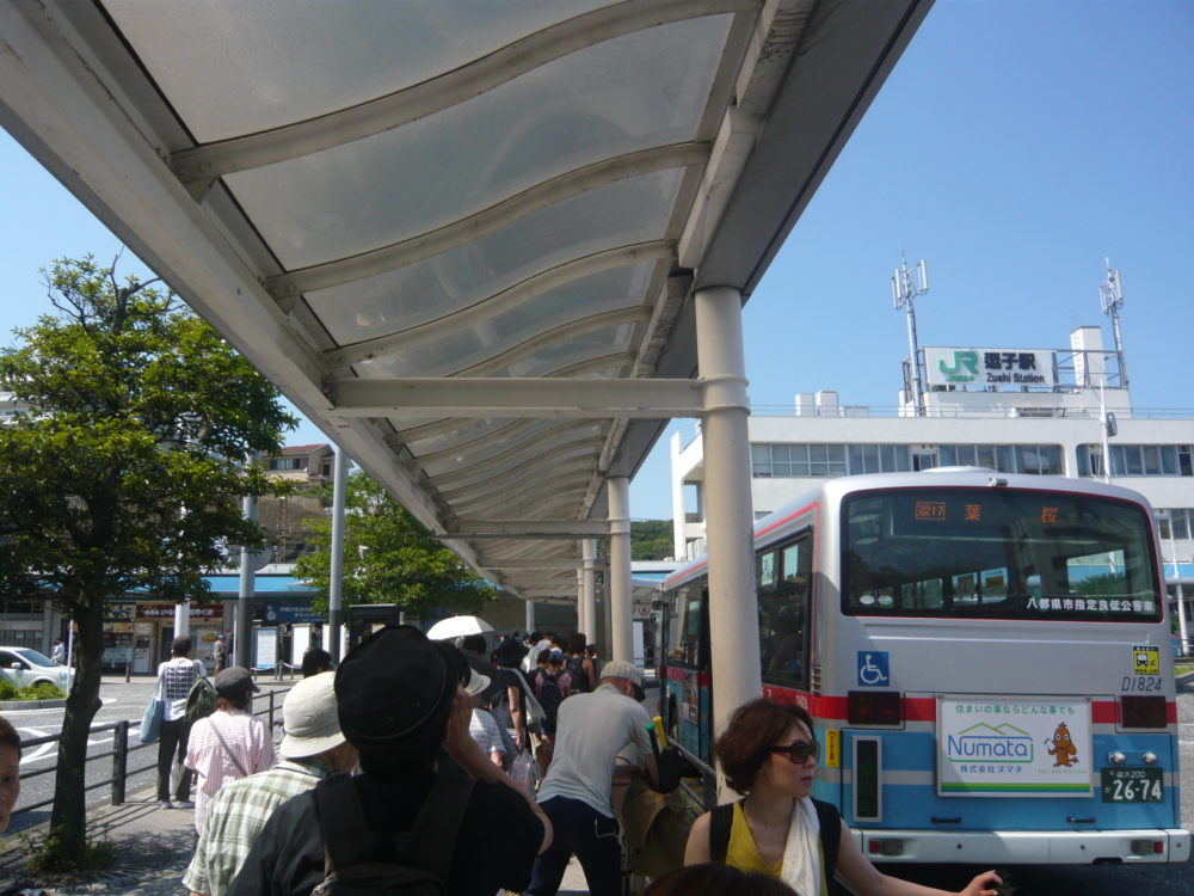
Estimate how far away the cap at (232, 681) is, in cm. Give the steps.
Edges: (213, 684), (254, 680)
Physical span ≈ 20.4 cm
Span in pixels = √((254 - 213)² + (684 - 680)²) = 41 px
Focal length ≈ 970 px
Depth = focal length · physical span / span in pixels = 970 · 20.4 / 41 = 482.6 cm
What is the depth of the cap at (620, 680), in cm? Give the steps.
Edges: (600, 673), (644, 694)
Physical span ≈ 22.3 cm
Span in pixels = √((644 - 600)² + (694 - 673)²) = 49 px
Depth = focal length · physical span / span in pixels = 970 · 22.3 / 49 = 441.4 cm
